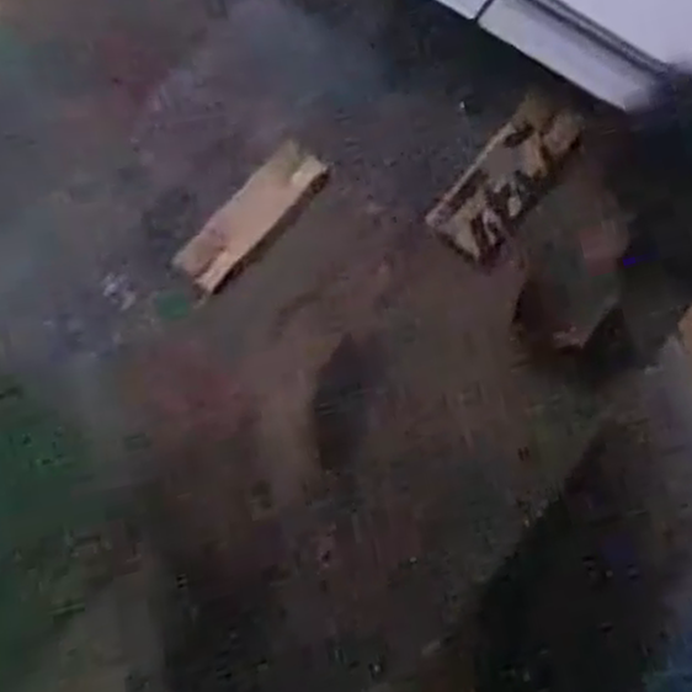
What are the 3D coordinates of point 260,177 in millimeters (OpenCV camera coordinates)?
(-45, -92, 516)

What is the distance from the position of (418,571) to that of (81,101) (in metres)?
0.314

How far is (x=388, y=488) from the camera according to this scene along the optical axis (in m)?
0.488

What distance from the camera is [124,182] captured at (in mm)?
530

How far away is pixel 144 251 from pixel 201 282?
0.036 metres

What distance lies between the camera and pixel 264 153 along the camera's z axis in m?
0.525

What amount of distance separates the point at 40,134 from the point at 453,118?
226 millimetres

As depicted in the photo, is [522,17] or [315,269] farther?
[315,269]

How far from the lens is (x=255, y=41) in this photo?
1.777 feet

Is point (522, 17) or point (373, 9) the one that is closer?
point (522, 17)

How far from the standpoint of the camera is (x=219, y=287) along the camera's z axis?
506mm

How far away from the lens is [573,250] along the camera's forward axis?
0.477 metres

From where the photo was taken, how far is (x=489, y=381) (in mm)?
493

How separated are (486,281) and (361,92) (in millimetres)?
132

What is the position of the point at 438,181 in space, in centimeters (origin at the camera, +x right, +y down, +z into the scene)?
(5.0, -9.0, 50.4)

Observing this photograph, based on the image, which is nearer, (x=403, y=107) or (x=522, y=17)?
(x=522, y=17)

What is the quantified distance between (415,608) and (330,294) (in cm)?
16.2

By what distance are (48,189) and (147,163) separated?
5.1cm

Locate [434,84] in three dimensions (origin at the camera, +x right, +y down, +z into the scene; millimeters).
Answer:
(49, -147, 514)

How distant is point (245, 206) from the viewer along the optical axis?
20.22 inches

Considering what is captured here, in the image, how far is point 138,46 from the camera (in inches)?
21.54
